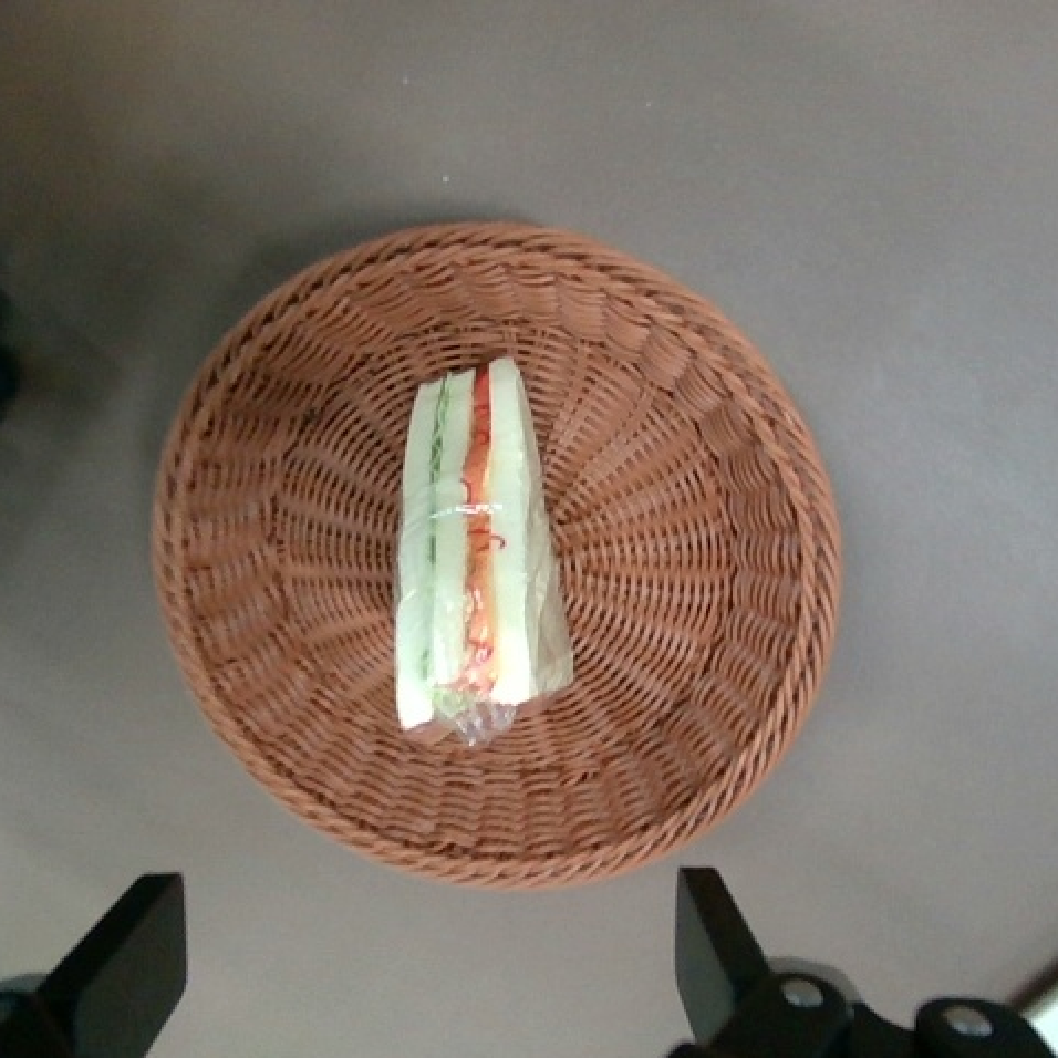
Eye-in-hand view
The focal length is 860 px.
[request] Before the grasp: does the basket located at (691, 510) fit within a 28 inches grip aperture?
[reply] Yes
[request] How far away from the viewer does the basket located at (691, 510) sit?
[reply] Approx. 38 centimetres
